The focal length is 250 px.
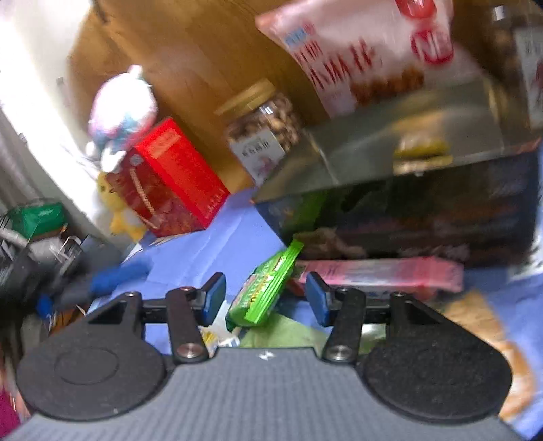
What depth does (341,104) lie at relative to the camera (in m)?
0.265

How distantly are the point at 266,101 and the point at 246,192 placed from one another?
194mm

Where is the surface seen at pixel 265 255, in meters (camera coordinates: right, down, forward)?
(-0.001, 0.041, 0.279)

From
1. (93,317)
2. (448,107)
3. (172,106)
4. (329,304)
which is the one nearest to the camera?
(93,317)

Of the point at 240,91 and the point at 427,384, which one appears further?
the point at 240,91

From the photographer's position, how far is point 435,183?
0.340 ft

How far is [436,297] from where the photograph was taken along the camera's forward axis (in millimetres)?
122

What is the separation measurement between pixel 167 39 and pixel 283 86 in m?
0.226

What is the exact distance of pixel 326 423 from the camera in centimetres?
3.5

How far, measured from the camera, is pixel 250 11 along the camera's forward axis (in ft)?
0.857

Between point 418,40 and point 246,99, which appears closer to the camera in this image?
point 418,40

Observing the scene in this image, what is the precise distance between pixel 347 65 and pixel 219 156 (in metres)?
0.326

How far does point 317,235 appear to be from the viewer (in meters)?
0.184

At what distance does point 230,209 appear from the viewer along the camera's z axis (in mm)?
438

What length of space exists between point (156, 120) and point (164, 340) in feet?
1.345

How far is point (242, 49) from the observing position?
1.025ft

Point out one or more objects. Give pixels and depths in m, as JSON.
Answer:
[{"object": "dark box", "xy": [424, 203], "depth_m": 0.115}, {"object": "green snack pack", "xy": [262, 291], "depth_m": 0.153}]

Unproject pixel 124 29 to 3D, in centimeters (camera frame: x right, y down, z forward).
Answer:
(-27.6, -36.9, 32.8)
